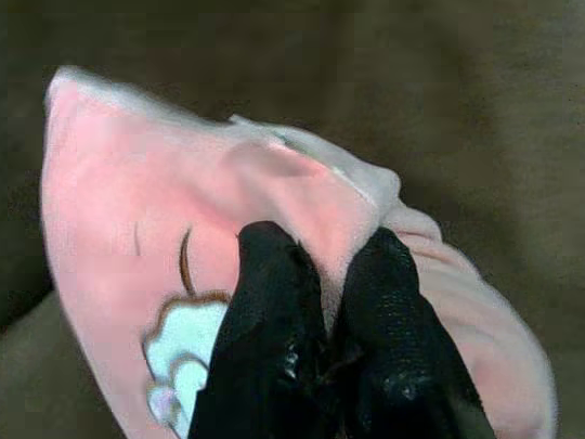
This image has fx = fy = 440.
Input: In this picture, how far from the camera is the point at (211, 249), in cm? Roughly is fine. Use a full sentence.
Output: The point at (211, 249) is at a depth of 12 cm.
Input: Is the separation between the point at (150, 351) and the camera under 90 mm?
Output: No
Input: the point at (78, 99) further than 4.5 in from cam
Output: Yes
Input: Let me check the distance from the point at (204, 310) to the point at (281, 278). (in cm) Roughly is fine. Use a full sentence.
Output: The actual distance between the point at (204, 310) and the point at (281, 278) is close to 5 cm.
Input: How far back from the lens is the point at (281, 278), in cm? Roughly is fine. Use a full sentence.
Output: In this image, the depth of the point at (281, 278) is roughly 7 cm.
